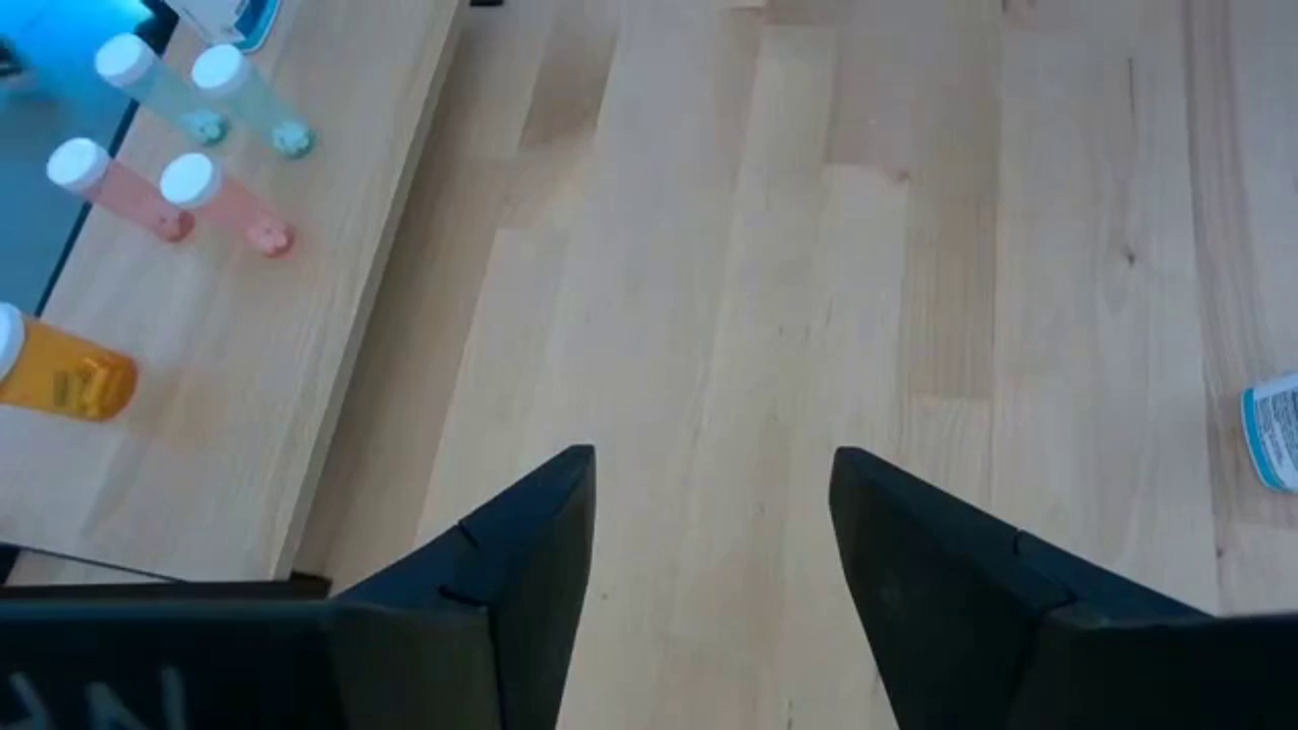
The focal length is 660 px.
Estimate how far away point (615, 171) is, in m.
0.40
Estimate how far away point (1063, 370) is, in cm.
32.1
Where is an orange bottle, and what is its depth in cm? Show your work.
Pixel: (69, 378)
Opposite edges: (54, 411), (69, 336)
Apparent span = sqrt((69 - 54)^2 + (411 - 336)^2) = 76 px
Physical span ≈ 3.8 cm
Depth = focal length * physical span / apparent span = 660 * 3.8 / 76 = 33.0 cm
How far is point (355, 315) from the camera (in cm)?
34.2
